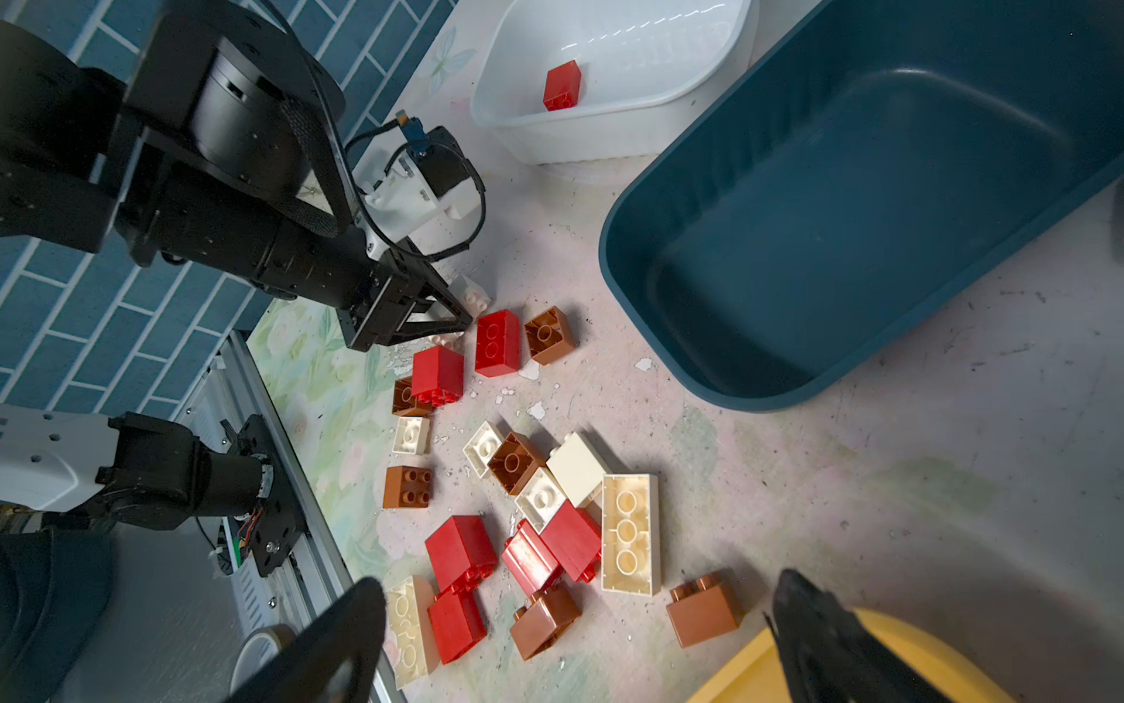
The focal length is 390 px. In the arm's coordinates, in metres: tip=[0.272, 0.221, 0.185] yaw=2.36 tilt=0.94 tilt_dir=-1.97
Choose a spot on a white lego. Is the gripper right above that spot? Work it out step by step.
White lego: pixel (630, 511)
Where the gripper would land: (698, 557)
Gap right in the picture: about -0.037 m
Gap up in the picture: about 0.026 m
Picture right, in the arm's axes = (cos(yaw), sin(yaw)) = (cos(2.36), sin(2.36)) = (-0.710, 0.704)
Picture up, in the arm's axes = (-sin(yaw), cos(yaw)) = (-0.704, -0.710)
Move = gap right * picture right + gap up * picture up = -0.037 * (-0.710, 0.704) + 0.026 * (-0.704, -0.710) = (0.008, -0.045) m
Target = tip + move = (0.272, 0.221) + (0.008, -0.045) = (0.280, 0.176) m
Length of the move = sqrt(0.008^2 + (-0.045)^2) = 0.046 m
Lined up (within 0.02 m)? 0.046 >= 0.02, so no
